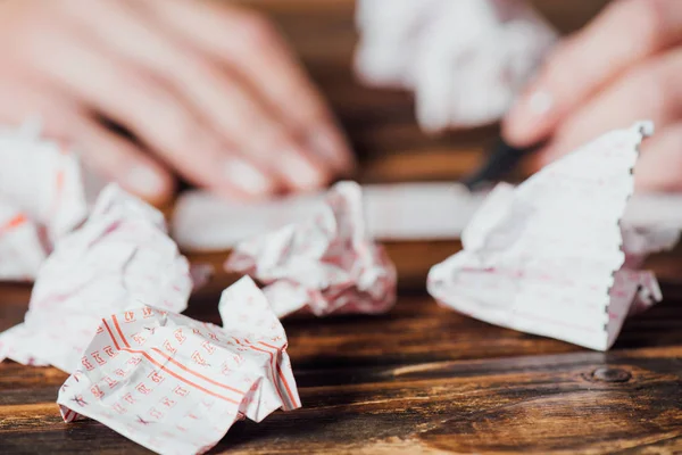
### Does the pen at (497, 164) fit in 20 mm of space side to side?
Yes

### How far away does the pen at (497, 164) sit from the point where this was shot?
Its depth is about 365 mm.

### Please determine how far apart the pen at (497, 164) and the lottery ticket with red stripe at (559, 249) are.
That's roughly 100 mm.

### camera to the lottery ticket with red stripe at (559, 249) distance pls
Somewhere near 269 mm.

